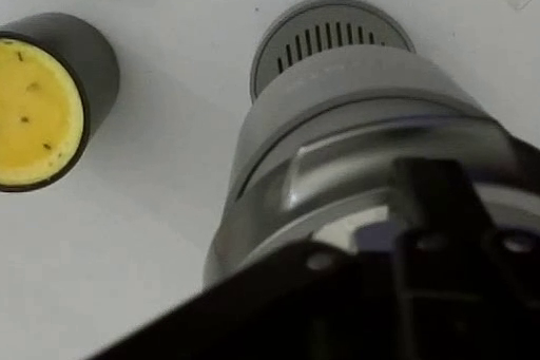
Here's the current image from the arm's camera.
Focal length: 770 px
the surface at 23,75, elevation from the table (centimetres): 9.7
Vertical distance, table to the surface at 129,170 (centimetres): 0.0
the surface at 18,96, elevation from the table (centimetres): 9.6
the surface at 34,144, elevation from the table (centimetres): 9.7
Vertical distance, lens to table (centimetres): 50.9
